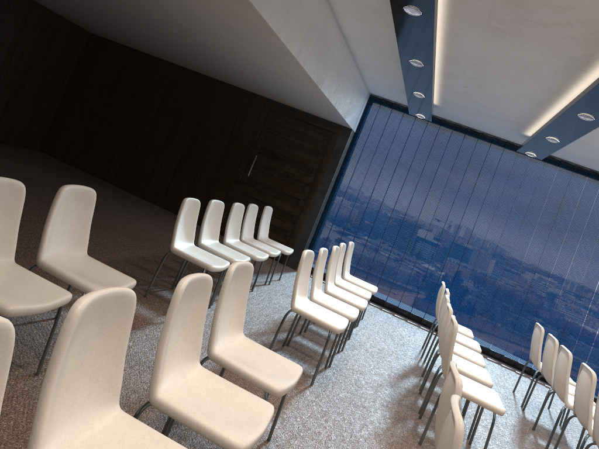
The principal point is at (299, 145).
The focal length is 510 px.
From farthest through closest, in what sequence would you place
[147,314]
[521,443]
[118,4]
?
[118,4] > [521,443] > [147,314]

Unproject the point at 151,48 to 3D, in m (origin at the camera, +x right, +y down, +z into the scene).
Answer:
(-2.47, -1.61, 8.54)

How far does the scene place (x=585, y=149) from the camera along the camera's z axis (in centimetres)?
664

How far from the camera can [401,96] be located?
786cm

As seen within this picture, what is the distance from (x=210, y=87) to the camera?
908cm

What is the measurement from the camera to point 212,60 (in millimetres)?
7080

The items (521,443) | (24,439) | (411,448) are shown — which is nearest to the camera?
(24,439)

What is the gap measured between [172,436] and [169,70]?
24.6ft

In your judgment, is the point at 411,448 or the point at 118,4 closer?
the point at 411,448

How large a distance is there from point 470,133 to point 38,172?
668 cm

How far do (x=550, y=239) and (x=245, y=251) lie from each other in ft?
15.7

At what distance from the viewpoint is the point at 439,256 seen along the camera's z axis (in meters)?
7.97

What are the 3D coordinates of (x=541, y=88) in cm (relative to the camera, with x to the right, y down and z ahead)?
(240, -56, 507)

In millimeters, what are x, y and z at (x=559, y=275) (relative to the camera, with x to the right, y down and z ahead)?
(3818, 1914, 7529)

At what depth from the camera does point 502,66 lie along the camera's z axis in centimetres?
490

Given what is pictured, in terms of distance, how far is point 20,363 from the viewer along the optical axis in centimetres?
271

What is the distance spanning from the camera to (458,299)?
7822 mm

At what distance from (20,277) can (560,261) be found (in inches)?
287

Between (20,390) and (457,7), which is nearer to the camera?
(20,390)

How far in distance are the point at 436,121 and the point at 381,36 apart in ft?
10.6

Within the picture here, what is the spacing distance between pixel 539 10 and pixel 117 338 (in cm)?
333

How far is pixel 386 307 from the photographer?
815cm
